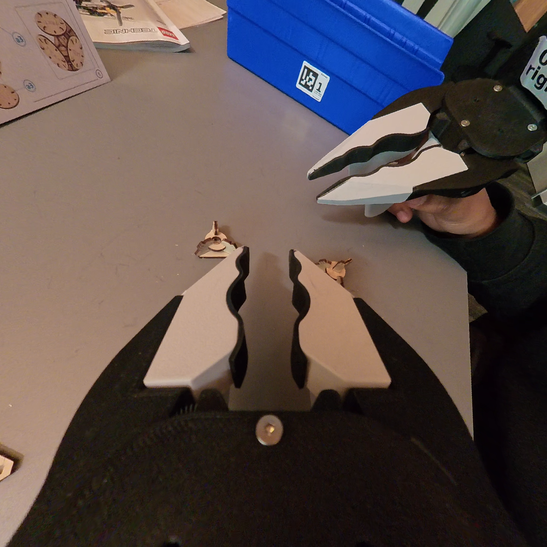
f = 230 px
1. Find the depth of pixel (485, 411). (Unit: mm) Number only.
214
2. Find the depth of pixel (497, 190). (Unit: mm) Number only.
239
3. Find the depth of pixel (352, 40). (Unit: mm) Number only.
255
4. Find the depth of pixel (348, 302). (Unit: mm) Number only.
91
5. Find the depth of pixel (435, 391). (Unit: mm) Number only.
62
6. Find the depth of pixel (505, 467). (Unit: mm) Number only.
181
